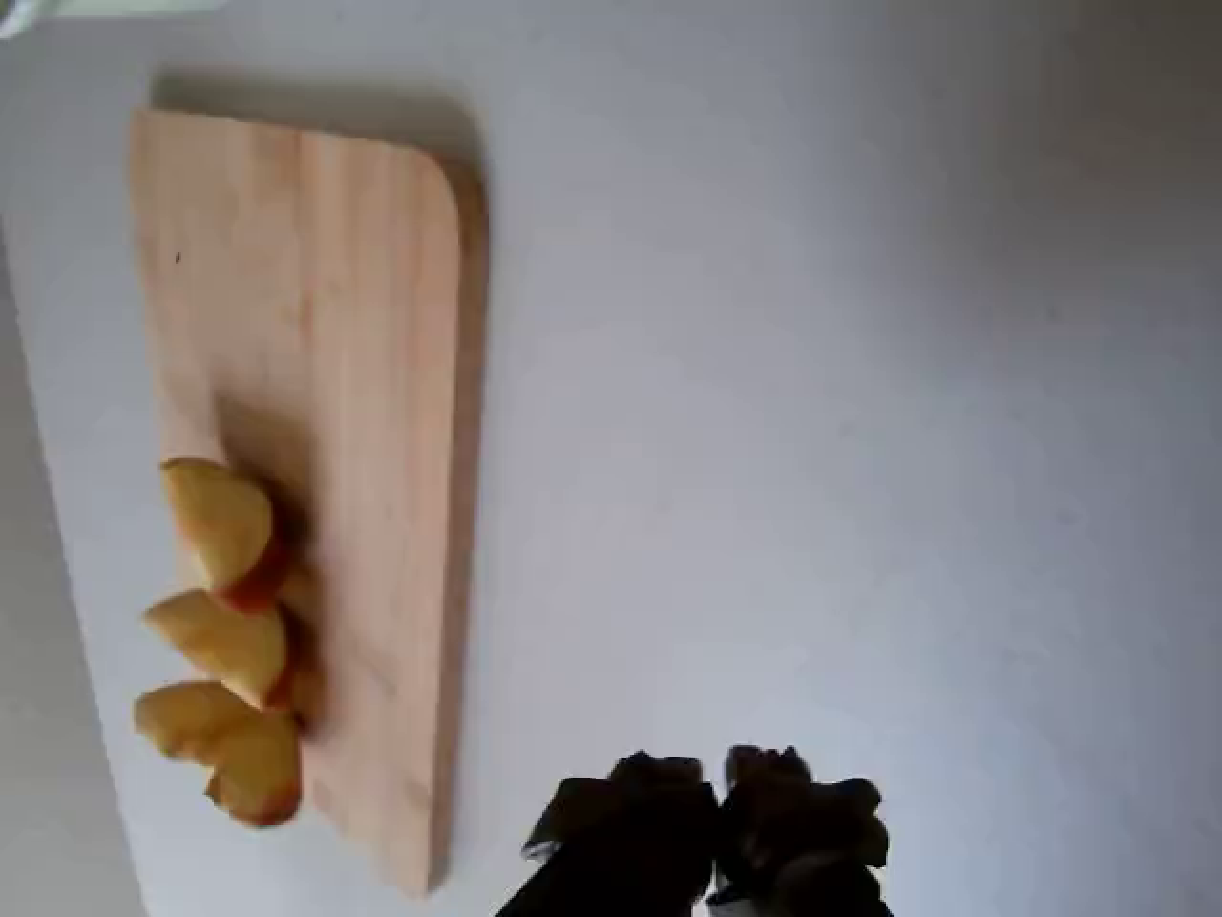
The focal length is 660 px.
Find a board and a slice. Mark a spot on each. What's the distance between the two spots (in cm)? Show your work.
Board: pixel (316, 262), depth ≈ 15.5 cm
Slice: pixel (235, 648), depth ≈ 18.6 cm
Offset in the image plane ≈ 10.3 cm
Depth offset = 18.6 − 15.5 = 3.1 cm
Straight-line distance = √(offset in the image plane² + depth offset²) = √(10.3² + 3.1²) = 10.8 cm
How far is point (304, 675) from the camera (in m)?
0.212
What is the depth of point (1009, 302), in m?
0.082
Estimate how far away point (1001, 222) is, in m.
0.080
